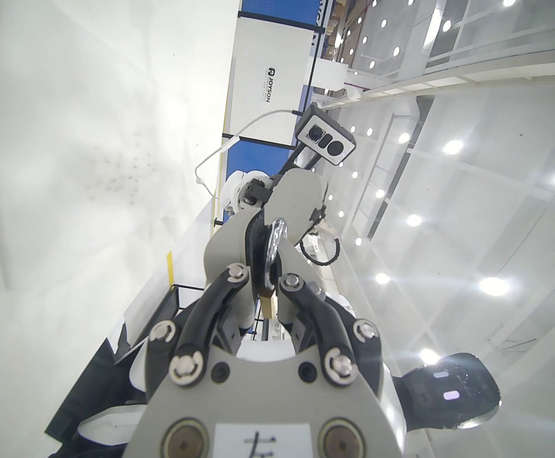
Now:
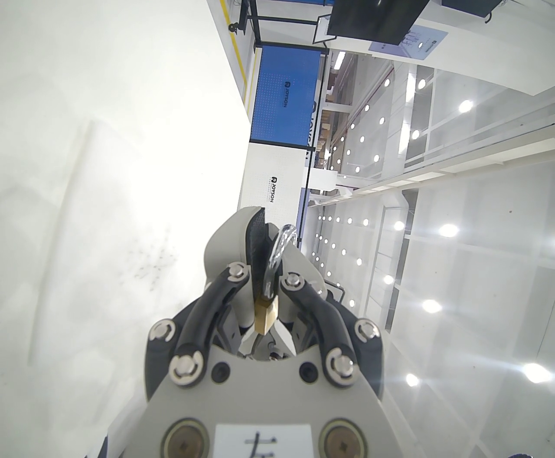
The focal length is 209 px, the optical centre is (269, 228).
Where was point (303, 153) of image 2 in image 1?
[309, 36]
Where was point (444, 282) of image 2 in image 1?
[433, 199]
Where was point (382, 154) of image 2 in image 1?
[404, 46]
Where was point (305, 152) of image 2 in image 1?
[312, 36]
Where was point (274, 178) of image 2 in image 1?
[271, 70]
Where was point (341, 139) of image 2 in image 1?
[359, 19]
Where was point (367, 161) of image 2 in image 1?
[385, 54]
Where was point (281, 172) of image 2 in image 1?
[280, 62]
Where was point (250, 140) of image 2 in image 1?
[241, 14]
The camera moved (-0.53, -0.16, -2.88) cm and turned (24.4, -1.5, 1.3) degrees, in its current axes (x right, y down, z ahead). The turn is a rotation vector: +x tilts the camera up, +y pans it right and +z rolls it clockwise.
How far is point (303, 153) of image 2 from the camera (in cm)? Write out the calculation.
Same point in image 1: (309, 36)
Lens distortion: too large to triangulate
Depth ≈ 307.6 cm
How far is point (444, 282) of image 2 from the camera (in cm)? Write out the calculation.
Same point in image 1: (433, 199)
Lens distortion: too large to triangulate
Depth ≈ 368.3 cm
